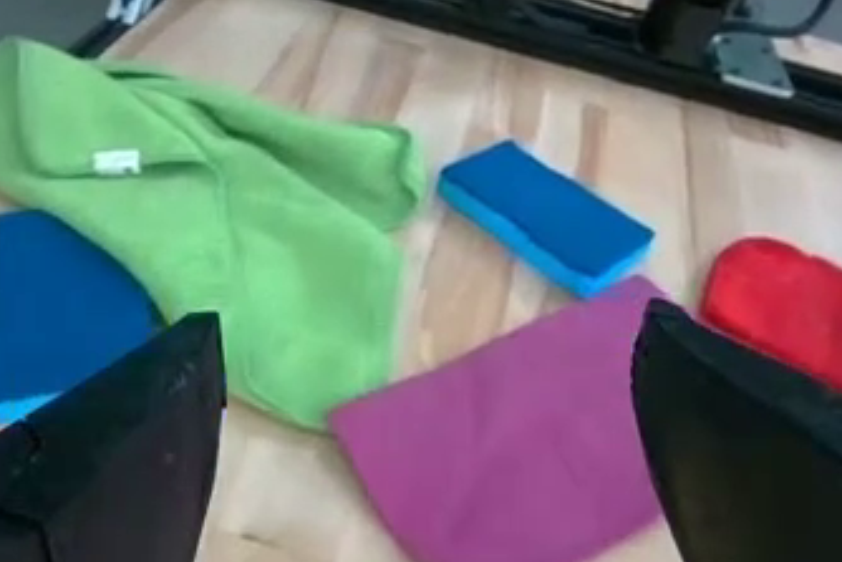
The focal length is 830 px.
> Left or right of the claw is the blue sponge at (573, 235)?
right
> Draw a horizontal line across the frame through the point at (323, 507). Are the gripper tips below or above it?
above
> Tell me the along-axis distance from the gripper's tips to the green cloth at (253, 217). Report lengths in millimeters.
275mm
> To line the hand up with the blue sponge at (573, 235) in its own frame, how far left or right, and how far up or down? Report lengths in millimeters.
97mm to the right; 104mm down
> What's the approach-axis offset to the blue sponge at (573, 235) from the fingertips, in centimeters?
29.9cm
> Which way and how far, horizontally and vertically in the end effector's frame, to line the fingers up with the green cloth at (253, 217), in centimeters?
6.4cm to the left; 8.5cm down
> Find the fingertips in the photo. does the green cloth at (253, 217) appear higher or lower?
higher
